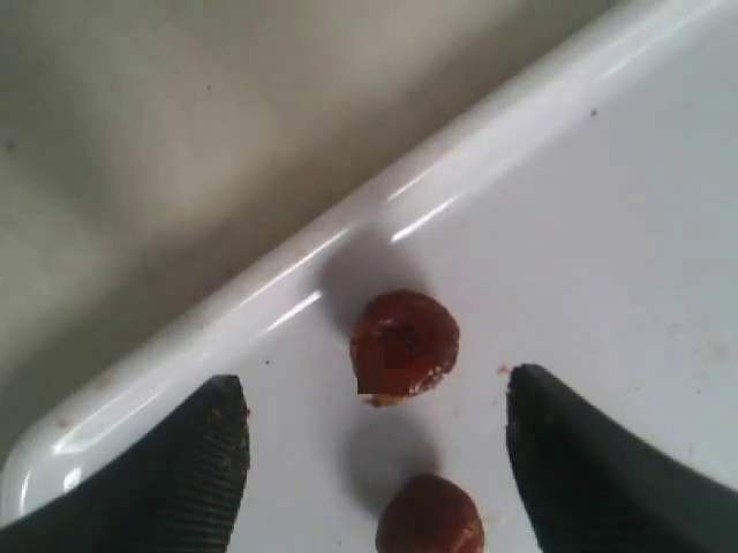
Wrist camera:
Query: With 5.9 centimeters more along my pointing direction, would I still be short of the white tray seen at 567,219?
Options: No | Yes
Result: No
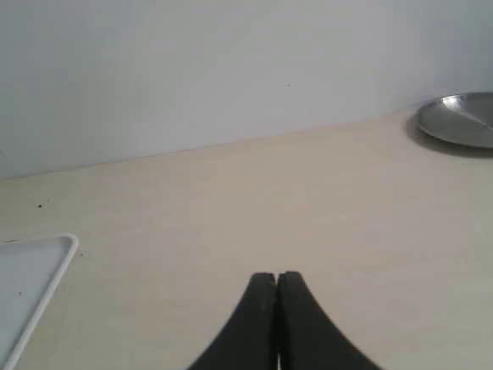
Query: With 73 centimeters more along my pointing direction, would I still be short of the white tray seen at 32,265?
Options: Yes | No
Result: No
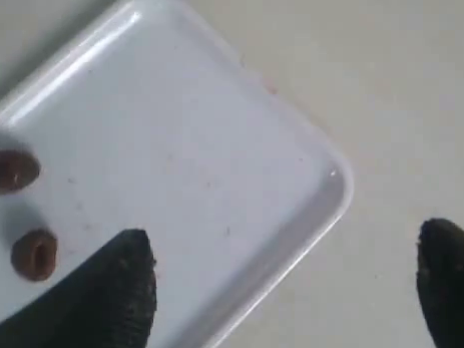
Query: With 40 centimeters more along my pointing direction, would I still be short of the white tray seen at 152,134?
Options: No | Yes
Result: No
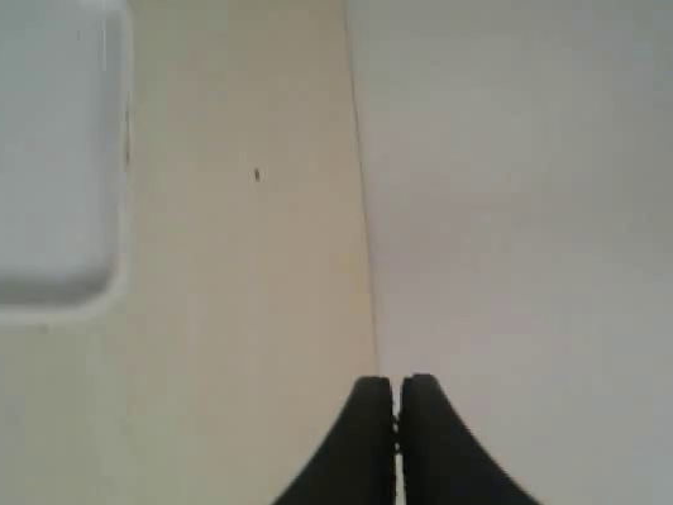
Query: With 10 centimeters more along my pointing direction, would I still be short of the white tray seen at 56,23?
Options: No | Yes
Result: Yes
